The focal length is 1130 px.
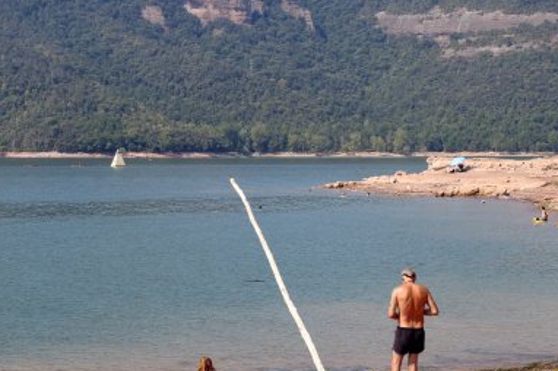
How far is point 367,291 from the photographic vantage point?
3486 centimetres

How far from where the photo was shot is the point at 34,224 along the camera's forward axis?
66.3m

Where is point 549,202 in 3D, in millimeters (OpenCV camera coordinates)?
(17028, 1059, 71186)

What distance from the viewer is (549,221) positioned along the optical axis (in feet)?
197

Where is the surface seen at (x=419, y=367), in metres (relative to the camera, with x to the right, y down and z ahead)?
(2.72, 3.51, 21.75)

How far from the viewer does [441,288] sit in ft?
114

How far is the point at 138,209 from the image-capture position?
79.7 metres

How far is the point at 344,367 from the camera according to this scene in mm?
21924

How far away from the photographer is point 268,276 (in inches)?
1567

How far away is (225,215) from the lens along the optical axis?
243ft

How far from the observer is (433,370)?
21.3 meters
